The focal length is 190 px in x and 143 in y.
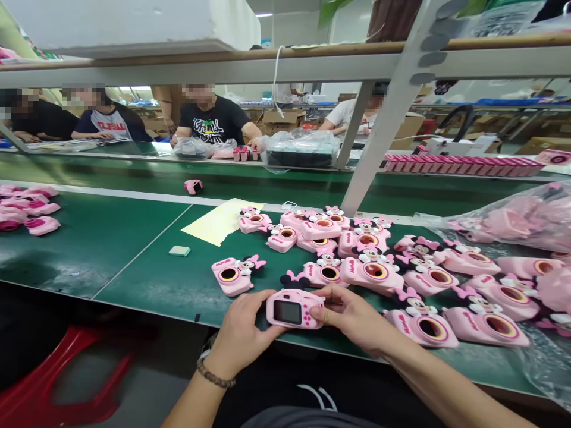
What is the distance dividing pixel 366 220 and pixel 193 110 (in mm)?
1542

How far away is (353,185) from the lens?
0.52 meters

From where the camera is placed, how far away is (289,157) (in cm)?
93.5

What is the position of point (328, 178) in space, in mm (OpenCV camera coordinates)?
(203, -227, 933)

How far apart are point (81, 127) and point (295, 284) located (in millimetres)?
2468

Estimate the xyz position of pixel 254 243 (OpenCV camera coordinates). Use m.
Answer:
(-0.084, 0.104, 0.484)

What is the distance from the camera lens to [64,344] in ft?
1.69

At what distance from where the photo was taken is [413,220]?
0.60m

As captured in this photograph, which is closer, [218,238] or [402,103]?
[402,103]

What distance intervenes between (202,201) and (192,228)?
0.597 ft

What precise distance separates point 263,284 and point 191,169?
102.8cm

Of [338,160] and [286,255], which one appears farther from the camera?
[338,160]

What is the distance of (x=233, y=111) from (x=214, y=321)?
1.55 metres

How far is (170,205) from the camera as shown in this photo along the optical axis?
63.3cm

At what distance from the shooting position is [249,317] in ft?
0.91

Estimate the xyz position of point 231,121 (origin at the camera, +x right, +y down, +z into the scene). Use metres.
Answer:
(-0.400, -0.892, 1.336)

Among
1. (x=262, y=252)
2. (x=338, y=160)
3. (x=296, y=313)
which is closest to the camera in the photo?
(x=296, y=313)

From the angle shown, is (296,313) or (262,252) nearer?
(296,313)

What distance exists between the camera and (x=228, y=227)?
530 millimetres

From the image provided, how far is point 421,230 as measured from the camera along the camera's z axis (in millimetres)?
586

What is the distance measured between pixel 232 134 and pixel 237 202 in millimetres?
1104

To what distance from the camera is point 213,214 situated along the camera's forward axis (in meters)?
0.58

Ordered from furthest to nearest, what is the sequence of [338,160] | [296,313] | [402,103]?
[338,160] > [402,103] > [296,313]
